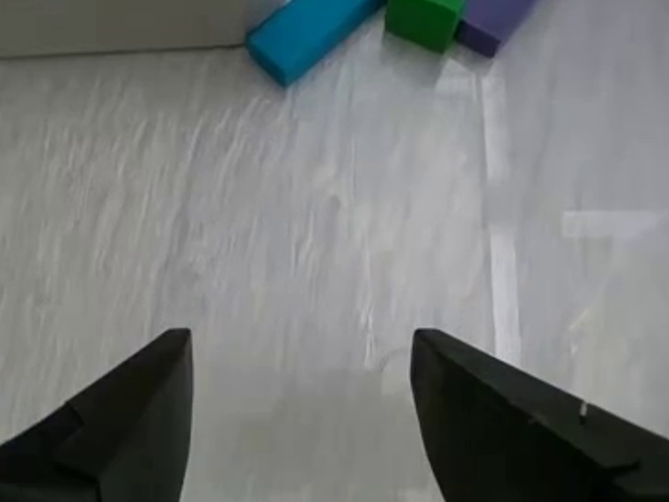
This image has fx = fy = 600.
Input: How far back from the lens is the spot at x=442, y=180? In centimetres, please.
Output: Around 25.9 centimetres.
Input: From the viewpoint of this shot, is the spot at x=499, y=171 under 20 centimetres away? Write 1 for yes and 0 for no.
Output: 0
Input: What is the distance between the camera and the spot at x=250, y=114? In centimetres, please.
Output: Around 26.8 centimetres.
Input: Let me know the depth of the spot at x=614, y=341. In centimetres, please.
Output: Around 24.2 centimetres.
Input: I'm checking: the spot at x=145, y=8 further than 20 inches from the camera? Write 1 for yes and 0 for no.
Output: 0
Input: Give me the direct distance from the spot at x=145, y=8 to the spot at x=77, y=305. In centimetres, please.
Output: Around 13.0 centimetres.
